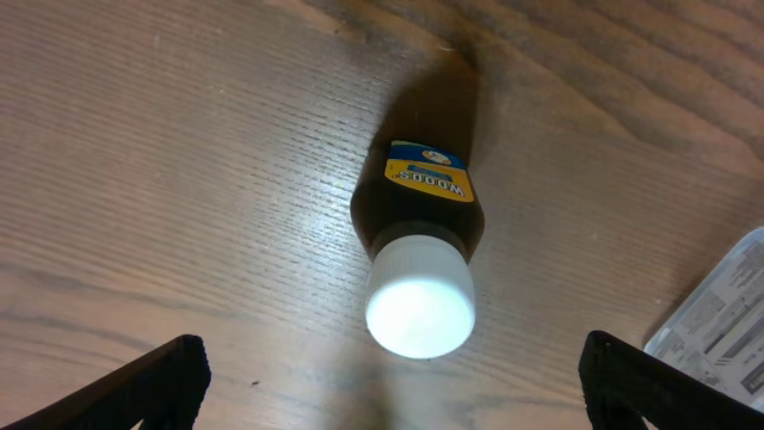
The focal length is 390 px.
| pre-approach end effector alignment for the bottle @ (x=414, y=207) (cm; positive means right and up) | [1, 2] |
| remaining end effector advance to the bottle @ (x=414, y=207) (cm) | 5 |
